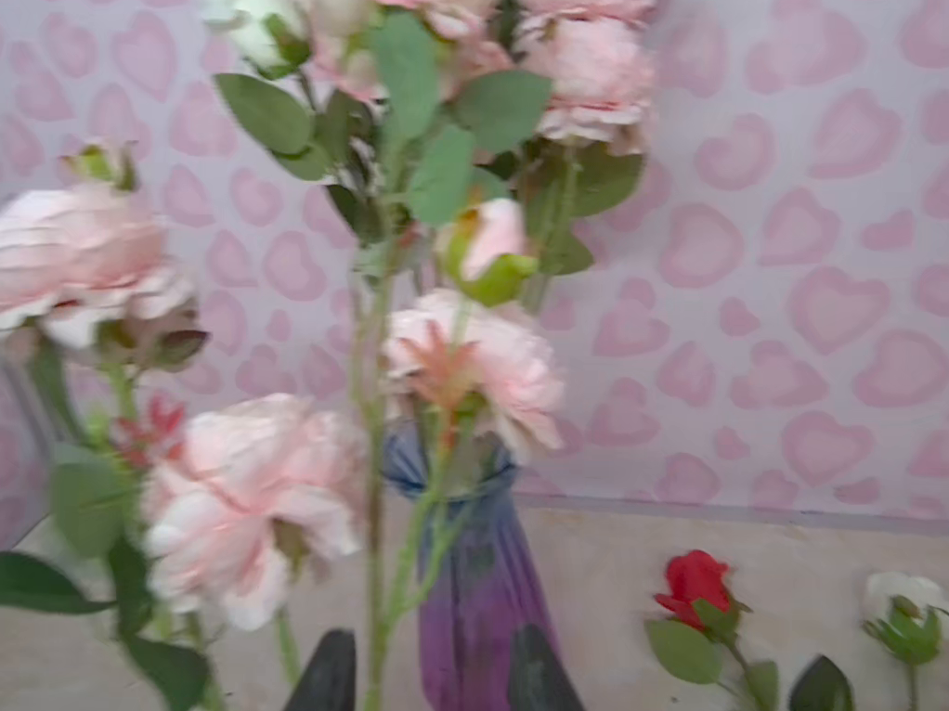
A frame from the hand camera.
Suppose a sound pulse were emitted from the camera. Which would it hit sooner, the purple-blue vase or the pink rose located at x=265, y=463?

the pink rose

Looking at a see-through print of this image from behind, is the purple-blue vase to the left or right of the pink rose located at x=265, y=463?

left

If the arm must approach the purple-blue vase from the side without crossing over the pink rose located at x=265, y=463 in the image, should it come from the left or right?

right

If the pink rose located at x=265, y=463 gets picked up only if it is not farther from the camera than the purple-blue vase, does the pink rose located at x=265, y=463 get picked up?

yes

